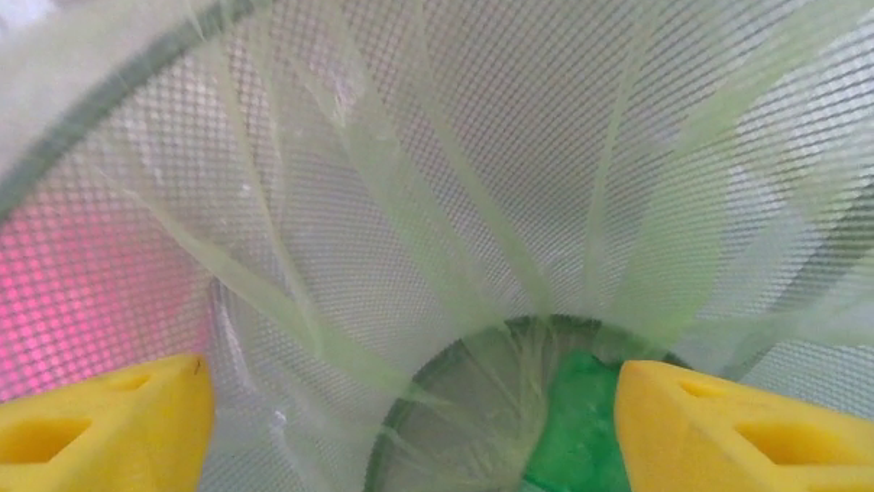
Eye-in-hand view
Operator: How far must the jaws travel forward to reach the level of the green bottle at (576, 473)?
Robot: 14.2 cm
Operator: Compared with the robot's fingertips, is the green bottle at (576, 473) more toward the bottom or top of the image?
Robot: bottom
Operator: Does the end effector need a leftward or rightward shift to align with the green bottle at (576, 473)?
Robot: right
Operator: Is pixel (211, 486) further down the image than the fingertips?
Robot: yes
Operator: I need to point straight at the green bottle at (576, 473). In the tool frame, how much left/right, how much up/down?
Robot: 8.8 cm to the right and 20.8 cm down
